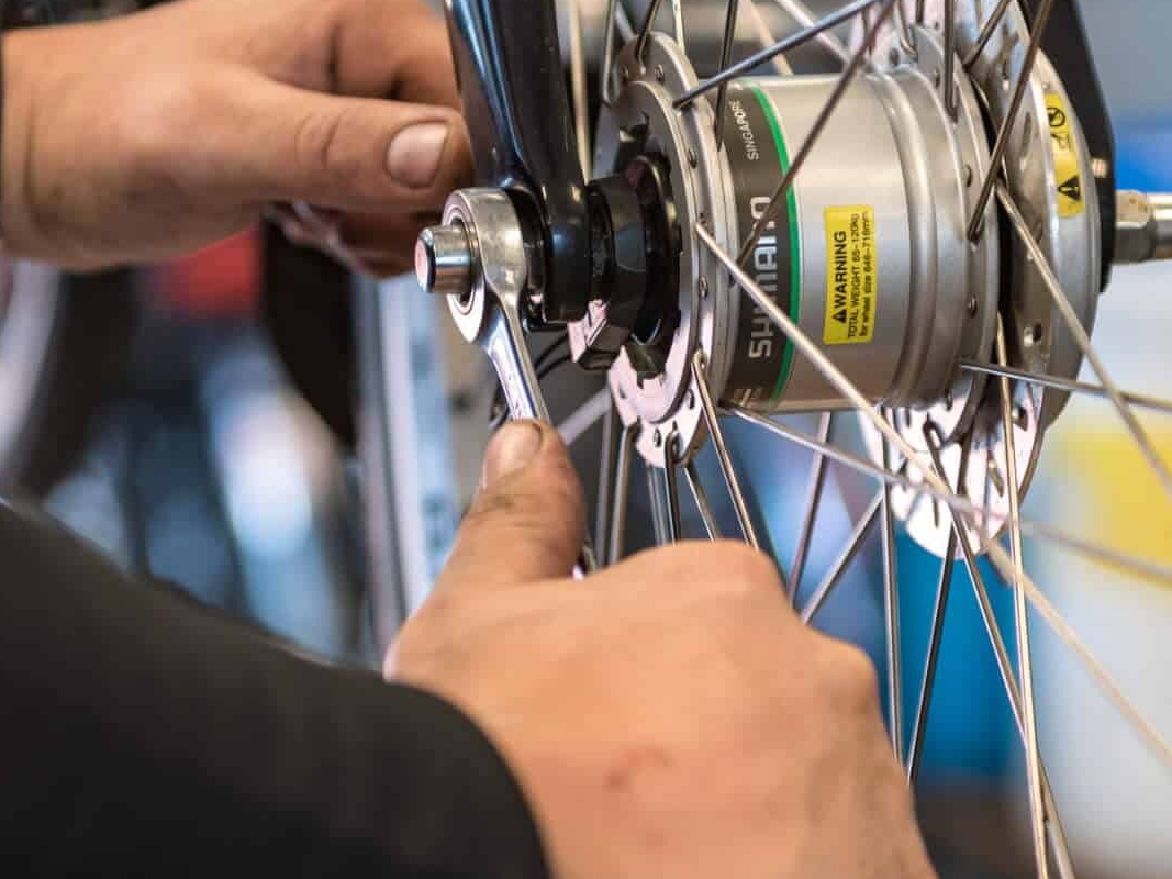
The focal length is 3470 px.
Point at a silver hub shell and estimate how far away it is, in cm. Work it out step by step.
Pixel: (810, 246)
Endpoints: (687, 454), (917, 44)
Apparent size = √((917 - 687)² + (454 - 44)²) = 470 px
True size ≈ 7.6 cm
Distance from the camera = focal length · true size / apparent size = 3470 · 7.6 / 470 = 56.1 cm
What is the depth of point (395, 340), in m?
0.770
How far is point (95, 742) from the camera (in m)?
0.407
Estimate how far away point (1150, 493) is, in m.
1.464
